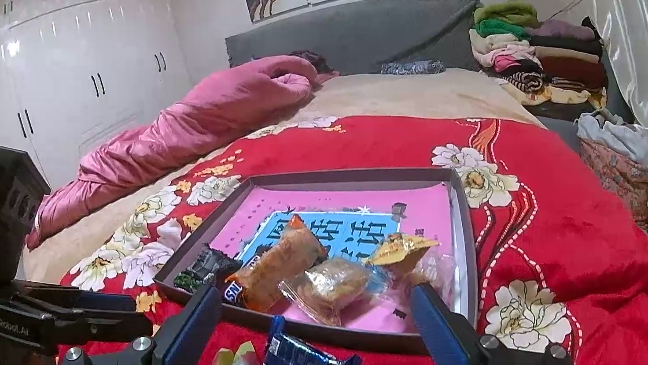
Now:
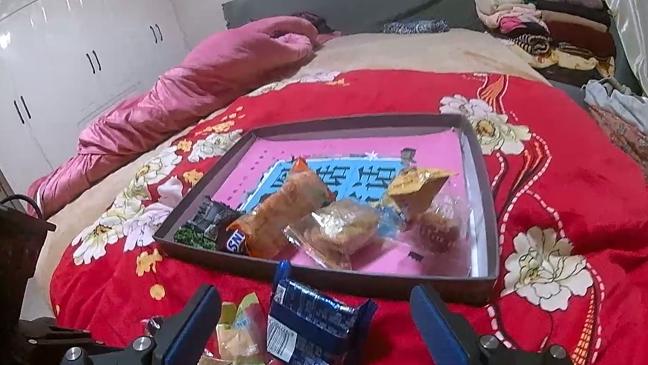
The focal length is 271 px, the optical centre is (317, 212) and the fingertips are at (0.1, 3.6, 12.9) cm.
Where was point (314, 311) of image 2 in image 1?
[305, 363]
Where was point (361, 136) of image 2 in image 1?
[354, 189]
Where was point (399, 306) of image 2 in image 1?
[383, 358]
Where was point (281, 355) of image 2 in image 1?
out of view
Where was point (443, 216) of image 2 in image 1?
[427, 277]
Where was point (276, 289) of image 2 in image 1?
[271, 341]
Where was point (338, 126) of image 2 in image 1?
[333, 179]
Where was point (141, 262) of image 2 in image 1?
[141, 301]
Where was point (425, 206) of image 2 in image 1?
[411, 267]
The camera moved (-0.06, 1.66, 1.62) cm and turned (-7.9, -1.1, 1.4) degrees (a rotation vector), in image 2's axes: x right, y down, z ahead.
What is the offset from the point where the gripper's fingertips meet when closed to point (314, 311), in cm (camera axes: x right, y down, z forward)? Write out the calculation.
Same point in image 1: (305, 363)
Lens distortion: too large to triangulate
Estimated depth ≈ 14.1 cm
Right of the camera ≈ -0.2 cm
Down from the camera ≈ 5.4 cm
From the fingertips = (right, down, depth) - fingertips = (-0.2, 5.4, 14.1) - (0.1, 3.6, 12.9) = (-0.3, 1.8, 1.2) cm
If I closed now, would that point be between the fingertips? no
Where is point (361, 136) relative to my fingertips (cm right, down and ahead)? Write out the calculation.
Same point in image 1: (354, 189)
Lens distortion: too large to triangulate
Estimated depth ≈ 33.6 cm
Right of the camera ≈ 5.6 cm
Down from the camera ≈ -9.8 cm
From the fingertips = (right, down, depth) - fingertips = (5.6, -9.8, 33.6) - (0.1, 3.6, 12.9) = (5.5, -13.4, 20.7) cm
If I closed now, would that point be between the fingertips? no
